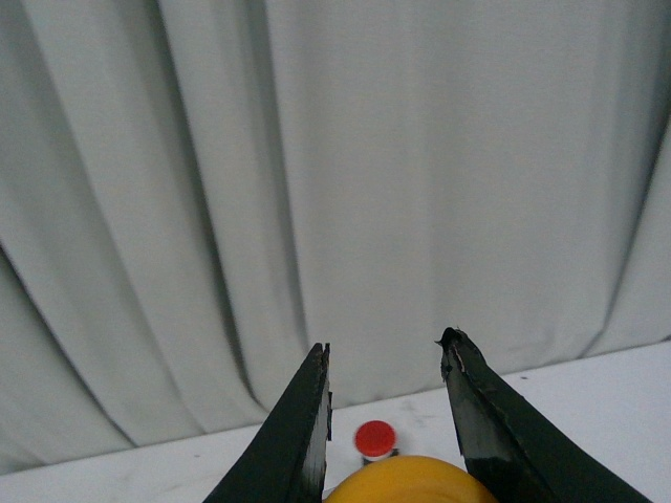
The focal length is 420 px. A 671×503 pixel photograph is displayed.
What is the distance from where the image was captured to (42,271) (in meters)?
0.375

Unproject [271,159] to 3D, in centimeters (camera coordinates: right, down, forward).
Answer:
(-5.1, -7.6, 32.8)

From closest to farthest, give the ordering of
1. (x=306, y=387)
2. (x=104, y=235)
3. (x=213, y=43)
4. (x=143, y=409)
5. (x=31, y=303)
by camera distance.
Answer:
(x=306, y=387) → (x=213, y=43) → (x=104, y=235) → (x=31, y=303) → (x=143, y=409)

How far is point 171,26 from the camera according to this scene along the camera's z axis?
28.4 centimetres

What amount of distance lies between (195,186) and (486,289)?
0.293 metres

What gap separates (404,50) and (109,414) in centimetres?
47.8

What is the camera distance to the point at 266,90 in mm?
304

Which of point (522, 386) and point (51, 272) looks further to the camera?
point (522, 386)

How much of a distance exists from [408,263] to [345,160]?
118mm

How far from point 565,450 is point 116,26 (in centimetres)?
33.5

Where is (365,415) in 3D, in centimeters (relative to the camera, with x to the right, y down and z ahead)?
(3.4, 18.7, 49.1)

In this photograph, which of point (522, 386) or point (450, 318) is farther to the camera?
point (522, 386)

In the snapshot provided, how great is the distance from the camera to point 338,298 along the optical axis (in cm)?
40.2

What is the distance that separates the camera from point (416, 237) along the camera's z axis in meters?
0.380

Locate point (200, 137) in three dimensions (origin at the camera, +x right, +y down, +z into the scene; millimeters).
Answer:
(-105, -92, 321)

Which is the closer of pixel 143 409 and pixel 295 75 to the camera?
pixel 295 75

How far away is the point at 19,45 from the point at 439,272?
0.377 meters

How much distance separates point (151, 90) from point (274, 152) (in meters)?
0.098

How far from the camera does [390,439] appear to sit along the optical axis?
1.383 ft

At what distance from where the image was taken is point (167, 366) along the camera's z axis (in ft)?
1.436

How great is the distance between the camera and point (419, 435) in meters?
0.448

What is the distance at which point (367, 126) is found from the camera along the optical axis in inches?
12.79

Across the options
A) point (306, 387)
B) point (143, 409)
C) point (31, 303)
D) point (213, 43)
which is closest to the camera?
point (306, 387)
